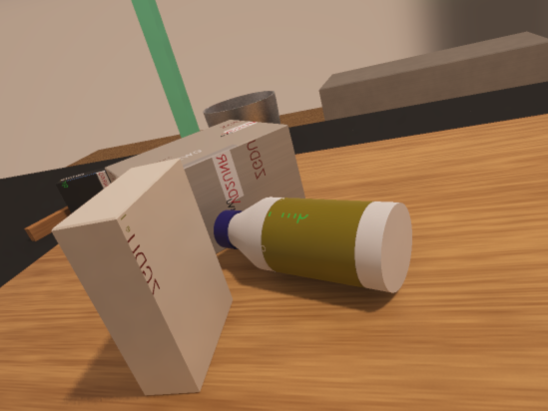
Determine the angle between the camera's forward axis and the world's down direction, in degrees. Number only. 66
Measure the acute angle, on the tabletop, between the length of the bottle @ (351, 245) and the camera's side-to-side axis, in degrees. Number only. 34
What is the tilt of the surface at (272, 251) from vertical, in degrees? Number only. 8
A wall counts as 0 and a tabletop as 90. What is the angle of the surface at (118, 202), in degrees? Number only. 90
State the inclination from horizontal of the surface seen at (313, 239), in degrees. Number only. 57
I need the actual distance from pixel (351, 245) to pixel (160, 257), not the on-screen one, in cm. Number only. 10.1
